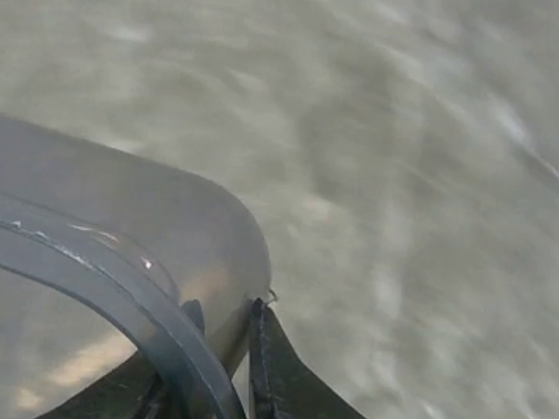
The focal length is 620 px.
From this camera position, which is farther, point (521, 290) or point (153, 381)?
point (521, 290)

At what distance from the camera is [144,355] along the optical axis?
10.8cm

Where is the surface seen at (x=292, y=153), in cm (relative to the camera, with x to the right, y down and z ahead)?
(0.7, -3.1, 35.1)

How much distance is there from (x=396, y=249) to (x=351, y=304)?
39mm

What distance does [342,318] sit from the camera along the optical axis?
345mm

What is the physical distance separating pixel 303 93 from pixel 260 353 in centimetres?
25.7

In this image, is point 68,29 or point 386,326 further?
point 68,29

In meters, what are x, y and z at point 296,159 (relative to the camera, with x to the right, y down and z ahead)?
(0.009, -0.027, 0.350)

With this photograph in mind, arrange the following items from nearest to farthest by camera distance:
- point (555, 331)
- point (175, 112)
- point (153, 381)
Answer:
1. point (153, 381)
2. point (555, 331)
3. point (175, 112)

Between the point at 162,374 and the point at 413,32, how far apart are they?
284mm

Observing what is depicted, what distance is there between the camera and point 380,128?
1.123 feet

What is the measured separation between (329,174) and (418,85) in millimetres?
66

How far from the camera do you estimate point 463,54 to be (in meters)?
0.335

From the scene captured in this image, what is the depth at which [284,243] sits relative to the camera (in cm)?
35.1

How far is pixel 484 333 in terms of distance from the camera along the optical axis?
33.1 centimetres

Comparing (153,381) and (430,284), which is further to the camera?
(430,284)

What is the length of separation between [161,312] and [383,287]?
0.802 feet

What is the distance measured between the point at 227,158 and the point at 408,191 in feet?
0.337

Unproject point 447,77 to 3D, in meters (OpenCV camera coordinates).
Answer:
(0.088, -0.069, 0.336)

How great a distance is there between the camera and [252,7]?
35.6 centimetres

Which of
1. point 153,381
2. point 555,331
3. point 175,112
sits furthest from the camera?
point 175,112

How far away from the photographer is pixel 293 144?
351 millimetres

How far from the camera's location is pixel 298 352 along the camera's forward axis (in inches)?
13.72
